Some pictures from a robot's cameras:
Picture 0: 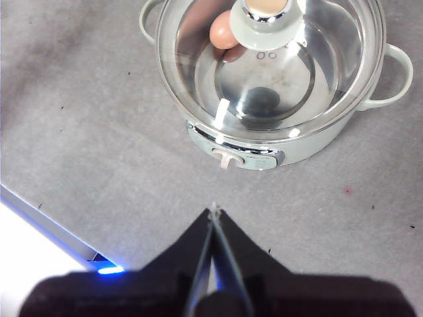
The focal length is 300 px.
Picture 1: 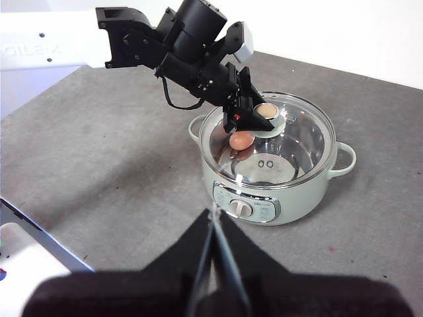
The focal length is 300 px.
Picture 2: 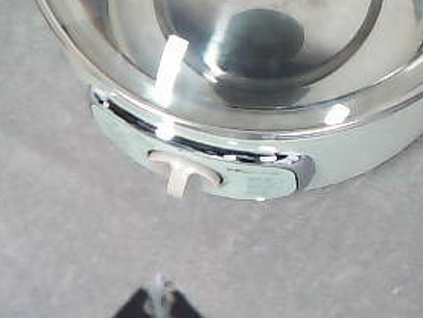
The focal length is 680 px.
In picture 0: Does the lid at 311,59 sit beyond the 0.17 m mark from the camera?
Yes

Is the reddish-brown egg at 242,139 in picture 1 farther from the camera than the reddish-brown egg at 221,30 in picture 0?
Yes

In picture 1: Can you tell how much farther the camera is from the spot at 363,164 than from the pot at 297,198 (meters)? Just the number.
0.144

